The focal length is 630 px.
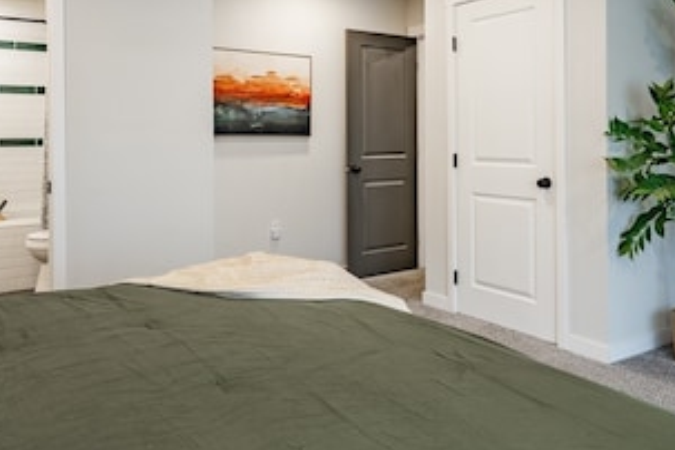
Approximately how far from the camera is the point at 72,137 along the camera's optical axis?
128 inches

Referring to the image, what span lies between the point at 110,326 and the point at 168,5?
92.4 inches

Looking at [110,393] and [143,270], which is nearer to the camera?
[110,393]

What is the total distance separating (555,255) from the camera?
3.61 meters

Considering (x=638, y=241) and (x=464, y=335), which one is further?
(x=638, y=241)

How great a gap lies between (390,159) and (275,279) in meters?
3.48

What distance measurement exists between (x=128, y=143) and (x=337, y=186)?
7.24ft

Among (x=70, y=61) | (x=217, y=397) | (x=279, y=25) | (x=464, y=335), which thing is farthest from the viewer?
(x=279, y=25)

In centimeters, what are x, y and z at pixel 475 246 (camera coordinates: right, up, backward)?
(90, -11, -412)

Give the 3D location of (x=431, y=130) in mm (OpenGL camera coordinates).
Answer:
(662, 688, -4370)

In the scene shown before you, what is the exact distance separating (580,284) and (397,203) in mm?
2281

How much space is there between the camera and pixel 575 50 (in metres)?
3.35

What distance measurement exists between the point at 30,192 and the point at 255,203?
2044mm

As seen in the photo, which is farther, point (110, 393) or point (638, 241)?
point (638, 241)

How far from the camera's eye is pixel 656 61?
136 inches

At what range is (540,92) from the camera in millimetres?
3578

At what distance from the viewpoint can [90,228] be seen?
3362 millimetres

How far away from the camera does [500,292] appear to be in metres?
4.00

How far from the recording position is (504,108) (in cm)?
381

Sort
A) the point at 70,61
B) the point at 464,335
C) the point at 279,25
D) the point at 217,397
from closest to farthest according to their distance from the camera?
the point at 217,397 → the point at 464,335 → the point at 70,61 → the point at 279,25

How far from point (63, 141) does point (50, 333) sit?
1.85m

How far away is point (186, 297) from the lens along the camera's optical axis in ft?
6.65

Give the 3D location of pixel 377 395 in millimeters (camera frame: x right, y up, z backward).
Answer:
(77, -316, -1246)
